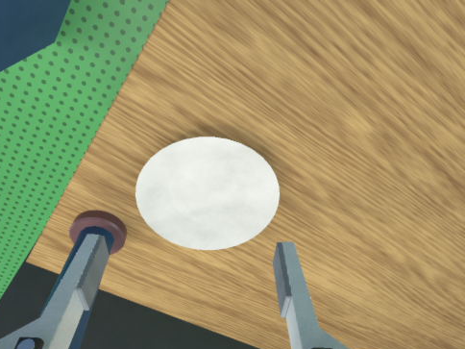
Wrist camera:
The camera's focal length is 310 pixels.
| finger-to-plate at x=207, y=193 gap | 35 centimeters |
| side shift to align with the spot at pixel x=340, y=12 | 14 centimeters right |
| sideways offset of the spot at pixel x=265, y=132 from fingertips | 7 centimeters right |
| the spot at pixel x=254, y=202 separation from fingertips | 36 centimeters |
